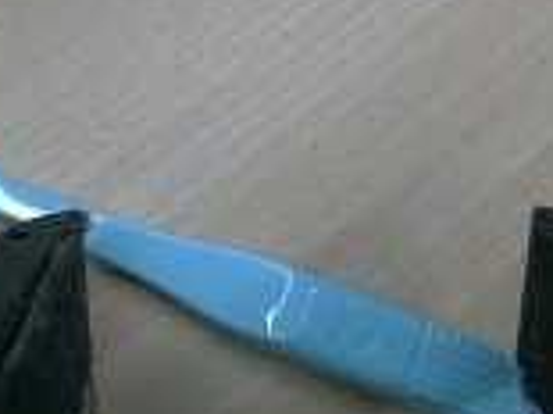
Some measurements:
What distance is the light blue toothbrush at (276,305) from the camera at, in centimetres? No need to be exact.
~11 cm
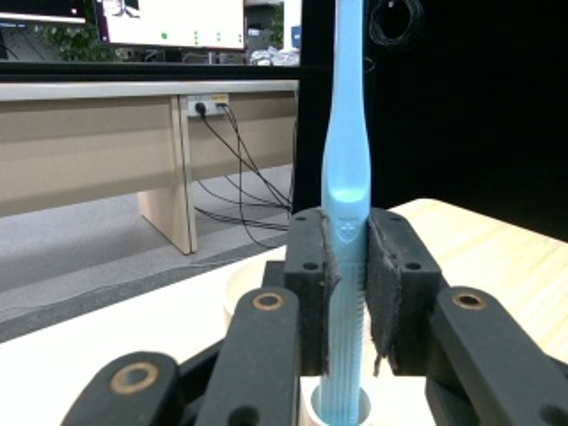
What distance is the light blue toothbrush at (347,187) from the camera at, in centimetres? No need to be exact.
~10 cm
